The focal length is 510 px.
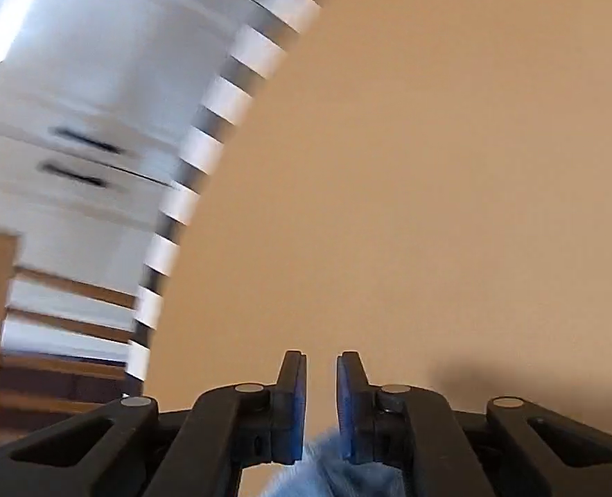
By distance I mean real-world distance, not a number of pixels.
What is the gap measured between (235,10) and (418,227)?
0.878 m

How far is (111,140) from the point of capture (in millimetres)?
938

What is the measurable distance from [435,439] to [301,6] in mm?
356

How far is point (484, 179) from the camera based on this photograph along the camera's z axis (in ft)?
0.754

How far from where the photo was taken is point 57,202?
3.016 ft

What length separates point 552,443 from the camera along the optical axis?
7.8 centimetres

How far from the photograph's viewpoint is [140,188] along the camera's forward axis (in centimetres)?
101.4

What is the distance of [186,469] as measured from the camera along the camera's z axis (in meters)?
0.065

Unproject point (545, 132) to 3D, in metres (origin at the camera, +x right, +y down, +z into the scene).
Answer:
(0.109, -0.053, 0.212)

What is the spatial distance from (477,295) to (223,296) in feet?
0.597

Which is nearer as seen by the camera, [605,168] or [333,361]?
[605,168]

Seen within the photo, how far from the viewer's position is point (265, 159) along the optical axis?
13.58 inches

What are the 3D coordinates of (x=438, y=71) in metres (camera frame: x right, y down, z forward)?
(0.071, -0.096, 0.261)

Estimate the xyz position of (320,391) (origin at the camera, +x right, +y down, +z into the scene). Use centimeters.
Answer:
(0.7, 7.6, 26.6)

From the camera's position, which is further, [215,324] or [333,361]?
[215,324]

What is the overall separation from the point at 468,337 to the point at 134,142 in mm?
891

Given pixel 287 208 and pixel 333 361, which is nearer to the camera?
pixel 333 361

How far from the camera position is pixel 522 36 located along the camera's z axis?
229mm

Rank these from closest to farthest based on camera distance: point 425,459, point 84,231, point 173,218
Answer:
point 425,459 → point 173,218 → point 84,231

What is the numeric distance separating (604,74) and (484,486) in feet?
0.678

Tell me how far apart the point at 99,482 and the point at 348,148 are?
256 millimetres

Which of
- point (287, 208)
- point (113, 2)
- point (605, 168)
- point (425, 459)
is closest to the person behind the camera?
point (425, 459)

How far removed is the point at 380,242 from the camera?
265mm
